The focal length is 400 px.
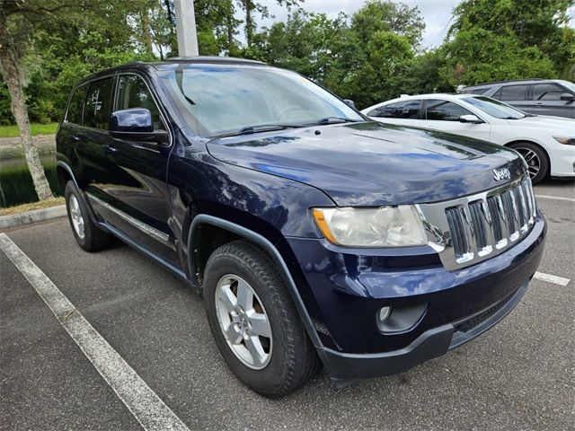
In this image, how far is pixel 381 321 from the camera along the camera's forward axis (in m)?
1.57

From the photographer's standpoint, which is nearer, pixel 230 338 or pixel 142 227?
pixel 230 338

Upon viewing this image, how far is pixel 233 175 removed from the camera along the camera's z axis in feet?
6.38

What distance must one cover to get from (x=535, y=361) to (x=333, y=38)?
90.3 ft

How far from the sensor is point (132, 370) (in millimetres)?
2312

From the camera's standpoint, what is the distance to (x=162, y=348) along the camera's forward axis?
2516 mm

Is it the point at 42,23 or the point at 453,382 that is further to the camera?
the point at 42,23

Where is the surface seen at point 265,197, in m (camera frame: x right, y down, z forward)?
(-0.10, -0.08, 1.76)

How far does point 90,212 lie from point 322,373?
2.84 metres

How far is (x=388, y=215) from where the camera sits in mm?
1594

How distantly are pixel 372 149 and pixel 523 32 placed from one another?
21.6m

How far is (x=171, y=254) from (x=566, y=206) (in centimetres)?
509

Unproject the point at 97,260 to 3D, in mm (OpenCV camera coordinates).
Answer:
(-1928, 460, 4027)

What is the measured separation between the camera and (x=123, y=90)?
3150 mm

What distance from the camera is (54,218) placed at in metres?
5.82

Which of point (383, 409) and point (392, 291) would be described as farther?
point (383, 409)

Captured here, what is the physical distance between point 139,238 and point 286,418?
177cm

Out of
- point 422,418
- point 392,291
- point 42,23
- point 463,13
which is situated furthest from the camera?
point 463,13

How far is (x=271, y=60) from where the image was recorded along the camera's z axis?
27.4 m

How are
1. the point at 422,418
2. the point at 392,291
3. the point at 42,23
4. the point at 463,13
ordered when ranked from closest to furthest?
the point at 392,291, the point at 422,418, the point at 42,23, the point at 463,13

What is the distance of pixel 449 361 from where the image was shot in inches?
90.0

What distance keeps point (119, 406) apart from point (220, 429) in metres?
0.57

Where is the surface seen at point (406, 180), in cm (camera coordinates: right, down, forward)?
(50, -15, 166)
